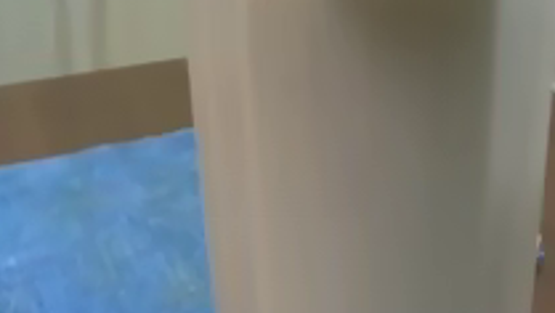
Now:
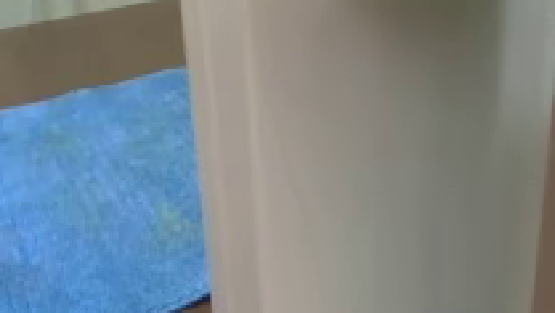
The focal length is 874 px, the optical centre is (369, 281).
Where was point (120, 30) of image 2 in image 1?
[142, 87]
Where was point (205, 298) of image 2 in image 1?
out of view
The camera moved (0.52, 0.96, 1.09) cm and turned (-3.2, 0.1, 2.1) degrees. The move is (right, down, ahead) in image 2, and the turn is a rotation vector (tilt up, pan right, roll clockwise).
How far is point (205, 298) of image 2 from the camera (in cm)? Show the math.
In image 1: out of view, so can't triangulate
Depth ≈ 43.5 cm
